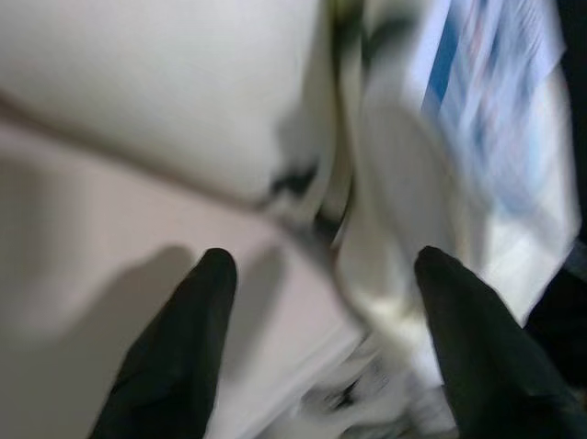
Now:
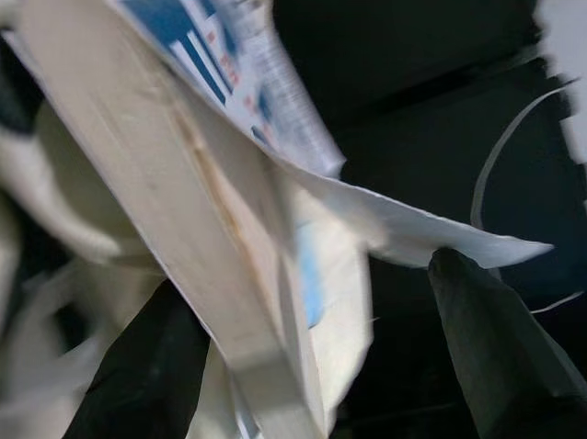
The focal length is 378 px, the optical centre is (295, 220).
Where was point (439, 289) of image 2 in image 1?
on the gripper
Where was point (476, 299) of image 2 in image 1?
on the gripper
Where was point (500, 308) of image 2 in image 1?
on the gripper
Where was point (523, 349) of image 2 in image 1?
on the gripper
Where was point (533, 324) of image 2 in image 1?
on the gripper
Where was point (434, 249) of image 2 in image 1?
on the gripper
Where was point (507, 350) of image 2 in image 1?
on the gripper
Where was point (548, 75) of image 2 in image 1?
out of view
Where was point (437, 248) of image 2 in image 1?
on the gripper
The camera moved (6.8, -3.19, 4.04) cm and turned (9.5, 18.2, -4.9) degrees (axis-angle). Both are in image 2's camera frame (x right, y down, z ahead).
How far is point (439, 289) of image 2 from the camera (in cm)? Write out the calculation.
Match in image 1: it moves with the camera, so can't triangulate
Estimated depth ≈ 9.2 cm
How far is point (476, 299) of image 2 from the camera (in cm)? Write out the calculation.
Match in image 1: it moves with the camera, so can't triangulate
Estimated depth ≈ 7.8 cm
